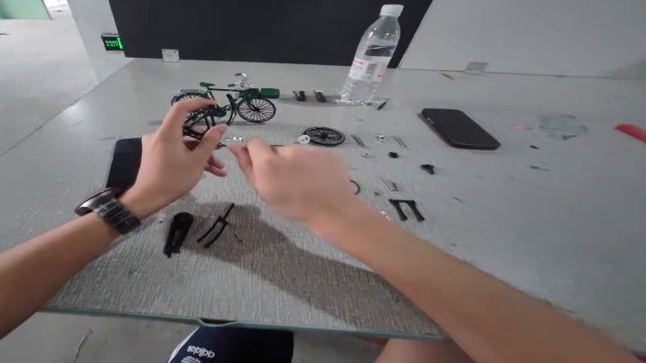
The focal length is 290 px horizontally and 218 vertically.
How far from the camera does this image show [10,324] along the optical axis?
177 millimetres

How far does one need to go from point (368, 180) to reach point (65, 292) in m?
0.381

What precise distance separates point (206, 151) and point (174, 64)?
65.8 centimetres

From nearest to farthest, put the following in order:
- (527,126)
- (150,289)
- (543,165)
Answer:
(150,289) < (543,165) < (527,126)

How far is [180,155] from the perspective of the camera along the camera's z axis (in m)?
0.251

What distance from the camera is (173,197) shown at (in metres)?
0.250

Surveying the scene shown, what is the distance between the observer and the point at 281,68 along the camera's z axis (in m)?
0.740

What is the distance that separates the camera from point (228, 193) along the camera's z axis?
0.350 m

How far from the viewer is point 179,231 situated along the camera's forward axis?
28.9 centimetres

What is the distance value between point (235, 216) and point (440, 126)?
44.8 cm

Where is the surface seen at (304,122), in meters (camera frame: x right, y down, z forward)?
(-0.034, -0.142, 0.527)

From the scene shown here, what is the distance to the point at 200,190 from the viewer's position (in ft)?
1.127

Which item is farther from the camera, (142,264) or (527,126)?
(527,126)

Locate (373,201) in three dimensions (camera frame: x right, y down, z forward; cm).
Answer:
(5.7, 3.2, 39.8)

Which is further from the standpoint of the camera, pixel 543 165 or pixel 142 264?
pixel 543 165

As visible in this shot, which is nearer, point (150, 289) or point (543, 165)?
point (150, 289)

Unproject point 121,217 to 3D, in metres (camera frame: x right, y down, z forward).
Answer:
(-0.174, 0.044, 0.218)

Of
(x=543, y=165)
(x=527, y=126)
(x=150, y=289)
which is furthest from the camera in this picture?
(x=527, y=126)

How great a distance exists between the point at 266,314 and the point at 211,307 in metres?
0.048

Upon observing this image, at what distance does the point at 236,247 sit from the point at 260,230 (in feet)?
0.120

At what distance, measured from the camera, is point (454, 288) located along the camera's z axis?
0.257 meters

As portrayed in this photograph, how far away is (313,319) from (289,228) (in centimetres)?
11.0

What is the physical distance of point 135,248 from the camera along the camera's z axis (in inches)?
10.28
